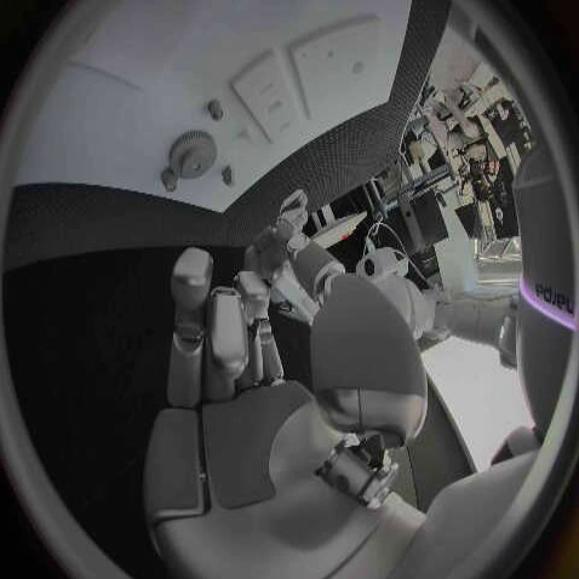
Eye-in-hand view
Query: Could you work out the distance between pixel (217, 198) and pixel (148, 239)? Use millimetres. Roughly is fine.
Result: 156 mm.
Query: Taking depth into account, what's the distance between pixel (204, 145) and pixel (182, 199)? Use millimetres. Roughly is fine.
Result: 104 mm.
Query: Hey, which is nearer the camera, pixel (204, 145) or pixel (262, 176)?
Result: Pixel (204, 145).
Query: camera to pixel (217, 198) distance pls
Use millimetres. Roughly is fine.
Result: 274 mm.
